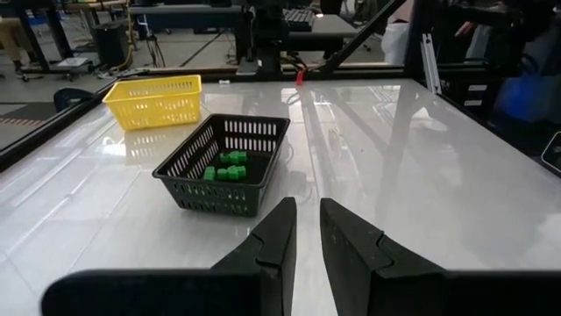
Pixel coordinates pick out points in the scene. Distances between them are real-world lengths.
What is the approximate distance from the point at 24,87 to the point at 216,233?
172.50 inches

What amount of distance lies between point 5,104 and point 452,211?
4.05 meters

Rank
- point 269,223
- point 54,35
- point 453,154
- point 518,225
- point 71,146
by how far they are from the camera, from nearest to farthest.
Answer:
point 269,223 < point 518,225 < point 453,154 < point 71,146 < point 54,35

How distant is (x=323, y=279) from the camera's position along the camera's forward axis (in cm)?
23.6

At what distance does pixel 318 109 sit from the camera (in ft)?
1.79

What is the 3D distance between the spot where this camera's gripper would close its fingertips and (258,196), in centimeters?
16.1

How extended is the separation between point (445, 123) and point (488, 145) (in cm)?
8.1

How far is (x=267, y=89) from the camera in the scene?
65.3 cm

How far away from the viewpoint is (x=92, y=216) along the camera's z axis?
12.06 inches

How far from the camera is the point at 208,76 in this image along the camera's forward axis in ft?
2.31

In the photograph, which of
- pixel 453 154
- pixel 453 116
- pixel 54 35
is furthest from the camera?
pixel 54 35

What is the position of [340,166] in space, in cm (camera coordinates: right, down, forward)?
(7.7, 0.8, 37.9)

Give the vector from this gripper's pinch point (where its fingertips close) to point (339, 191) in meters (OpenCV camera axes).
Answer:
(0.056, 0.018, 0.224)

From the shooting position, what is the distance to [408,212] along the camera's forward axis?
0.30 m

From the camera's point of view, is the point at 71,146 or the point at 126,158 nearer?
the point at 126,158

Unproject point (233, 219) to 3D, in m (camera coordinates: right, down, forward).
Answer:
(-0.052, 0.062, 0.299)

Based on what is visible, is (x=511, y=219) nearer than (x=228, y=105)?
Yes

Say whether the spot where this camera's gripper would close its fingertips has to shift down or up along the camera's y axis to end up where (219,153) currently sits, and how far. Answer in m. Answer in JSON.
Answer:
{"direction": "up", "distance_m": 0.029}

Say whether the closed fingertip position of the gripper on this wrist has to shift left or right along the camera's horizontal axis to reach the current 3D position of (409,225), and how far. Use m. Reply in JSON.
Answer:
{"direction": "right", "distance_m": 0.118}

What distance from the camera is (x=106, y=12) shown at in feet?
13.48

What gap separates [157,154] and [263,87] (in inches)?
12.80

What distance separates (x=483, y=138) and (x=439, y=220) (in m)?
0.23

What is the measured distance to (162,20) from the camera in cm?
96.8

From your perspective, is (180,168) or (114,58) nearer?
(180,168)

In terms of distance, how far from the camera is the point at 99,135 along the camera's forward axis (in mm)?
470

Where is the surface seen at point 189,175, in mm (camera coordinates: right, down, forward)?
(-108, 18, 328)

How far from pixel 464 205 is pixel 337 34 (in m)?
0.82
